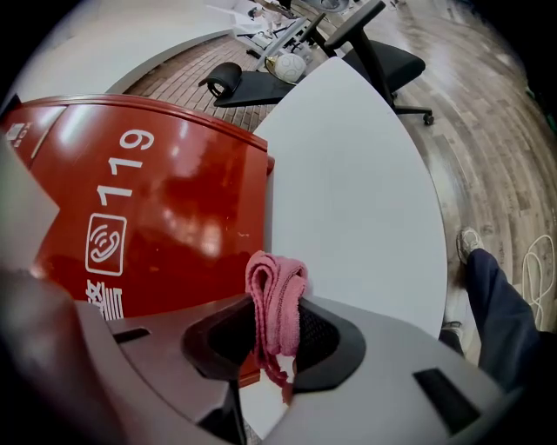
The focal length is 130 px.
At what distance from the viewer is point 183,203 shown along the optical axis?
3.97 inches

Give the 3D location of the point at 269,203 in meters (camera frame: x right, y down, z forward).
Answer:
(-0.009, -0.034, 0.185)

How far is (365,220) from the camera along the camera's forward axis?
0.291ft

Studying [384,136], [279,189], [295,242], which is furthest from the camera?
[279,189]

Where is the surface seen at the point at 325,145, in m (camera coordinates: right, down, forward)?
(0.054, -0.091, 0.126)

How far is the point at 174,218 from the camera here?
95 millimetres

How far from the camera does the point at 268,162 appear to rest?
0.181 meters

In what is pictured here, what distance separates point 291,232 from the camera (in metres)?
0.146

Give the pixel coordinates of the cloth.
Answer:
(277, 287)

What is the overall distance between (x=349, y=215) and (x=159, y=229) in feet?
0.510

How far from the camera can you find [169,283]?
0.084 metres

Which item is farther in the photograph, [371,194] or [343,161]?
[343,161]

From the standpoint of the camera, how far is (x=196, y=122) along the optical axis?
0.371ft

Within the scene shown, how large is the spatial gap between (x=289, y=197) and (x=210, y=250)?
10.6cm

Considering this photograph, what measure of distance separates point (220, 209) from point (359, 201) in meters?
0.124

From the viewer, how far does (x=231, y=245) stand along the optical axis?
0.402 feet

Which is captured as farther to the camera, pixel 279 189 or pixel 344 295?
pixel 279 189

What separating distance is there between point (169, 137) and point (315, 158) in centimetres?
15.7
